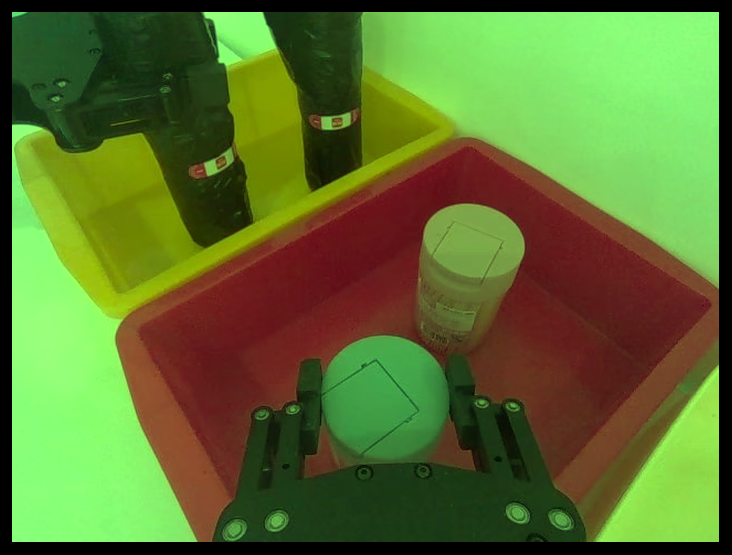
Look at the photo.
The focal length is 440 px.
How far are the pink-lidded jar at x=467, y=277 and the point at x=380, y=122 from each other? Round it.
Approximately 19 centimetres

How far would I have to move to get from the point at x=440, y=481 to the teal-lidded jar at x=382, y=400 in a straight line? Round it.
Approximately 5 centimetres

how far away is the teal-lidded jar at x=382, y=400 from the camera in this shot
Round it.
Approximately 15 centimetres

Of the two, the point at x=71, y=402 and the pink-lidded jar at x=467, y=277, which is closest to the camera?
The pink-lidded jar at x=467, y=277

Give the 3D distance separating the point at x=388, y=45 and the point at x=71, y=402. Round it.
Approximately 31 centimetres

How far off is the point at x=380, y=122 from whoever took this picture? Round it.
Approximately 34 centimetres

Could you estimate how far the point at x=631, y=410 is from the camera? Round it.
Approximately 17 centimetres

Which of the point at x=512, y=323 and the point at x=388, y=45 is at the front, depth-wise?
The point at x=512, y=323

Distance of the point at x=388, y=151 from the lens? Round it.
Approximately 35 centimetres

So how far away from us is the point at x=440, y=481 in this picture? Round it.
Approximately 10 centimetres

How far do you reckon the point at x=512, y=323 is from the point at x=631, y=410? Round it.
Approximately 11 centimetres

